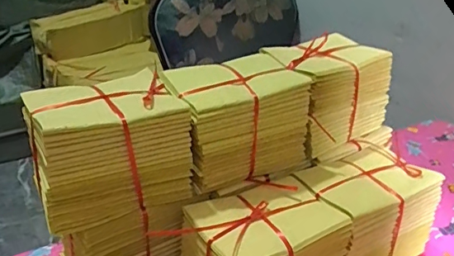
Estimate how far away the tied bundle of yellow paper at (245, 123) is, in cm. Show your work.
Edge pixels: (191, 130), (309, 97)
Physical size ≈ 16.2 cm
Size in pixels = √((309 − 191)² + (130 − 97)²) = 123 px
Focal length ≈ 460 px
Depth = focal length × physical size ÷ size in pixels = 460 × 16.2 ÷ 123 = 60.6 cm
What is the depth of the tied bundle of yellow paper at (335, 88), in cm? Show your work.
Edge pixels: (305, 42), (356, 147)
Physical size ≈ 17.5 cm
Size in pixels = √((356 − 305)² + (147 − 42)²) = 117 px
Depth = focal length × physical size ÷ size in pixels = 460 × 17.5 ÷ 117 = 68.8 cm
